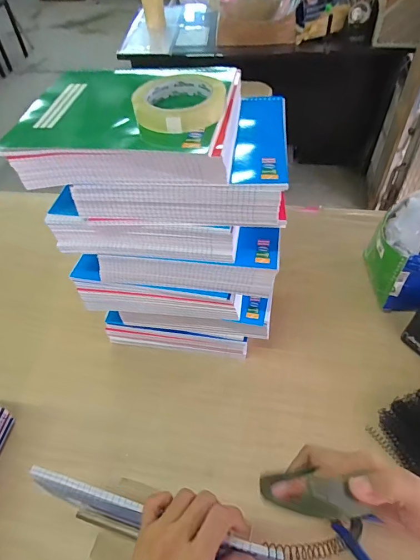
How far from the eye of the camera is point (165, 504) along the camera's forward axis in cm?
33.3

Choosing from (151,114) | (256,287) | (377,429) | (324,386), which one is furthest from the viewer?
(324,386)

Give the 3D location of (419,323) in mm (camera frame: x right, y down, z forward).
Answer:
(346, 71, 615)

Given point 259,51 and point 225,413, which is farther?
point 259,51

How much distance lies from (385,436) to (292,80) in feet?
6.935

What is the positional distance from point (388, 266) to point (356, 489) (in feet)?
1.544

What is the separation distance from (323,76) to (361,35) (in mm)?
266

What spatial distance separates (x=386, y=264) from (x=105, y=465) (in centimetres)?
56.5

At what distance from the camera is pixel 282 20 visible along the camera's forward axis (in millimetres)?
1887

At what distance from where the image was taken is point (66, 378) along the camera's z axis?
681 mm

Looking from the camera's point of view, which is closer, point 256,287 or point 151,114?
point 151,114

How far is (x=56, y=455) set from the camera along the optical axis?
2.125ft

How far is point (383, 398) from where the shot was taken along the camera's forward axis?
614 mm

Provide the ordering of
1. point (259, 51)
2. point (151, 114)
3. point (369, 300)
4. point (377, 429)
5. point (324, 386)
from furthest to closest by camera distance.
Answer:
point (259, 51) > point (369, 300) > point (324, 386) > point (377, 429) > point (151, 114)

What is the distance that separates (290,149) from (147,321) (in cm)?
228.0

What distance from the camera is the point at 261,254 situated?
1.660 ft

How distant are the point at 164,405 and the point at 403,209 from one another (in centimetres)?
57.4

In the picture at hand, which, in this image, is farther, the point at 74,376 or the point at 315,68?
the point at 315,68

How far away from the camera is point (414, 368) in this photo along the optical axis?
64.5 centimetres

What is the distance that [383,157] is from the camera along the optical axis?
210.1cm

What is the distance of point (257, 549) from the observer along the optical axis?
1.038 ft

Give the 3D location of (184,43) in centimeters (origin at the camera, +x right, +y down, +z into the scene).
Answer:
(-14.4, -132.0, 208.5)

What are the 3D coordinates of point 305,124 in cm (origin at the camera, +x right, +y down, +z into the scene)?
(61.6, -100.1, 239.8)
